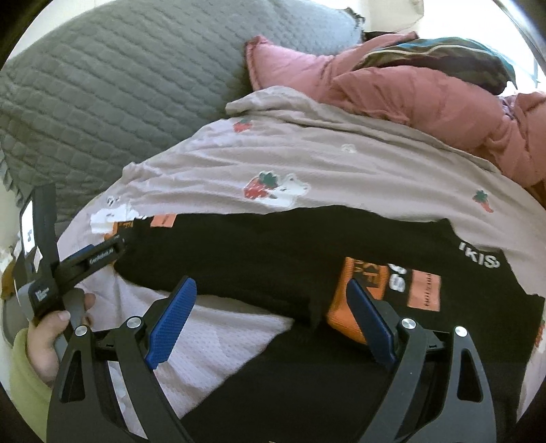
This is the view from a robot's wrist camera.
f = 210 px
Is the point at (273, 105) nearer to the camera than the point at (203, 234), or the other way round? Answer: the point at (203, 234)
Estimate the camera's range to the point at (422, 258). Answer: approx. 20.3 cm
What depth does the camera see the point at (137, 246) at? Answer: approx. 25.6 cm
